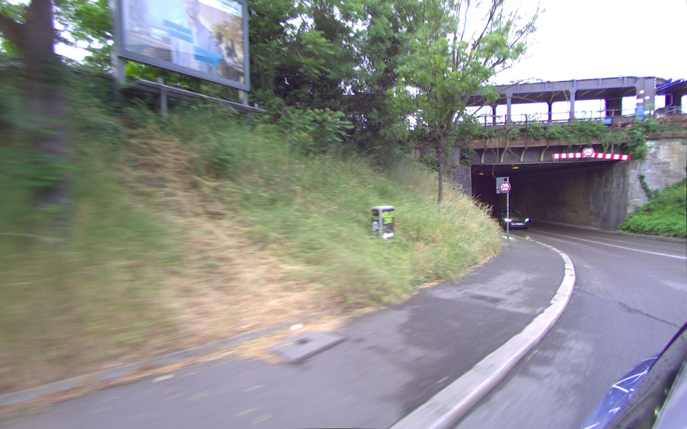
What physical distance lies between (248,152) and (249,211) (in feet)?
9.52

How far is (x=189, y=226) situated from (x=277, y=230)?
1381mm

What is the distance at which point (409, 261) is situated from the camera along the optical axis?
6940 mm

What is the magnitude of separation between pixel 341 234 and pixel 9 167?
460cm

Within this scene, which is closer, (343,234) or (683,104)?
(343,234)

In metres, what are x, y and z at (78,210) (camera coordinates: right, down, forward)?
(-2.85, 0.00, 3.89)

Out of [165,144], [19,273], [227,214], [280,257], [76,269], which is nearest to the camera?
[19,273]

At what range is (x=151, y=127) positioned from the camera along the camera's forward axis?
8220 mm

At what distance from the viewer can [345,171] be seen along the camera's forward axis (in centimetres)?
1030

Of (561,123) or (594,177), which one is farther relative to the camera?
(594,177)

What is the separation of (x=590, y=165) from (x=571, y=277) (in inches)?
860

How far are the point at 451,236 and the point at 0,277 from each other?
8851 mm

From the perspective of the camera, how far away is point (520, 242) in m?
15.8

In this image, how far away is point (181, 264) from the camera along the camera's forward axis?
4.48 metres

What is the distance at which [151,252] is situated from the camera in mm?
4088

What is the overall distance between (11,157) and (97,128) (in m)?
3.92

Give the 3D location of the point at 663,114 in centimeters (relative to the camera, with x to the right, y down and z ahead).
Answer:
(1911, -546, 2093)

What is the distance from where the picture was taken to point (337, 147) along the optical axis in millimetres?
13928

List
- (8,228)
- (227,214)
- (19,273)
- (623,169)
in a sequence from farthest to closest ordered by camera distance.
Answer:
1. (623,169)
2. (227,214)
3. (8,228)
4. (19,273)

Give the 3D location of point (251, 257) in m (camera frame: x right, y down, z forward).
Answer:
(-1.26, 0.66, 5.14)

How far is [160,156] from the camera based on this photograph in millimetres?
7387

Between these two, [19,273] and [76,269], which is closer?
[19,273]

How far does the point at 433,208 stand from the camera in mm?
10990
